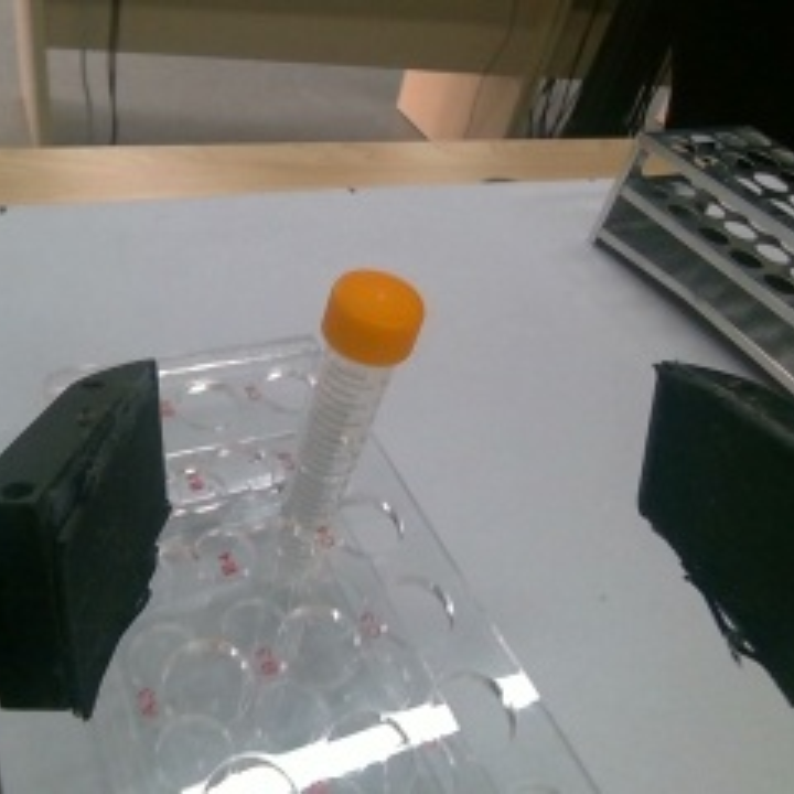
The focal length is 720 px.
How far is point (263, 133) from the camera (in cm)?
201.7
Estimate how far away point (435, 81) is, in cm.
215.2
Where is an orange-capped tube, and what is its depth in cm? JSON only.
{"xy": [372, 322], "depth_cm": 14.9}
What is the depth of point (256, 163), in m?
0.48
